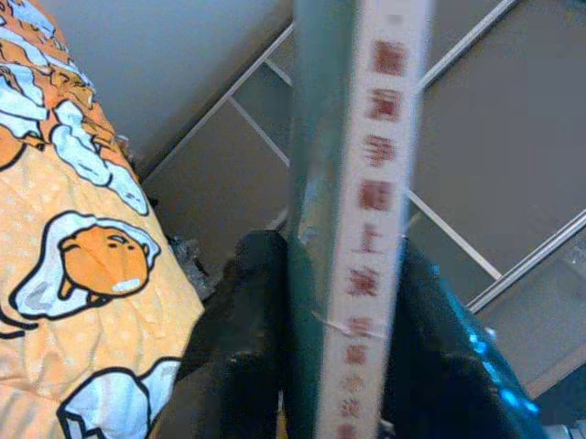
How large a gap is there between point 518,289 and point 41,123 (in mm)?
1323

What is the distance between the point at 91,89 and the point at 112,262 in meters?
0.58

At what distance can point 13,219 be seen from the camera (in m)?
0.41

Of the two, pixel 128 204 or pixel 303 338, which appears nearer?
pixel 303 338

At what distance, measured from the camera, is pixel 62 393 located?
336mm

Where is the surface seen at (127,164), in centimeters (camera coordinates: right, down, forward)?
(-33.7, -11.5, 74.9)

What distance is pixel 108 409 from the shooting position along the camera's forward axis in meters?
0.36

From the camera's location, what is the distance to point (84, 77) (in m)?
0.90

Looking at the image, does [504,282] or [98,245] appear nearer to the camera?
[98,245]

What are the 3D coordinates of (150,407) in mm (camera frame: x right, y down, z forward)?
(-158, 204, 406)

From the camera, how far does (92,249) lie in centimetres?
46.6

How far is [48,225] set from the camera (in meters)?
0.44

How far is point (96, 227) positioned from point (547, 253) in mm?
1227

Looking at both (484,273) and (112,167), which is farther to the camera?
(484,273)

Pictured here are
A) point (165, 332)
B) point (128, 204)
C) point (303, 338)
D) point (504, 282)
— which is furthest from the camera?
point (504, 282)

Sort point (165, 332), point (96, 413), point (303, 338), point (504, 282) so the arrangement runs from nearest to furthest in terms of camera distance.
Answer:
point (303, 338) → point (96, 413) → point (165, 332) → point (504, 282)

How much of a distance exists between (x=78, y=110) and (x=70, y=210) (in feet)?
1.12

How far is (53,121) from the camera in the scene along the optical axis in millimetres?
623

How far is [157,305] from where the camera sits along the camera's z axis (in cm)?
49.1

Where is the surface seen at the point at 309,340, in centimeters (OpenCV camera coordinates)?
(0.2, 2.1, 6.4)

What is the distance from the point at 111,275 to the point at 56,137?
0.29 meters

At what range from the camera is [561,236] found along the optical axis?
1123mm

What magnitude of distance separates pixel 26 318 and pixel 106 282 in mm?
108
